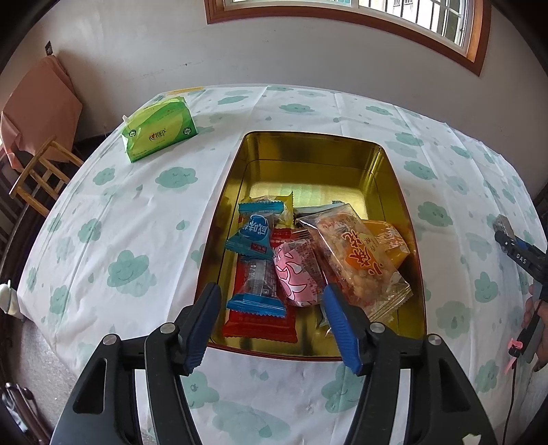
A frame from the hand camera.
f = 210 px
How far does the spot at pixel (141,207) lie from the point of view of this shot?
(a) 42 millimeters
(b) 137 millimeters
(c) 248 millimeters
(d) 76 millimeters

c

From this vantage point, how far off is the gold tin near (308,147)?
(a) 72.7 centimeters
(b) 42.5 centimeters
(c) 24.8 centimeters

c

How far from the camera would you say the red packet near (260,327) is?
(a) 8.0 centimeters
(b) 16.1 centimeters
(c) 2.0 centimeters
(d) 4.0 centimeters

b

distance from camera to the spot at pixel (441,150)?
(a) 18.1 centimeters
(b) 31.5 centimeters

b

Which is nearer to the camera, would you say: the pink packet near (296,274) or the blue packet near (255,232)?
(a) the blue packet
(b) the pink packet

b

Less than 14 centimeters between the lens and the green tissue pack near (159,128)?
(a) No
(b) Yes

a

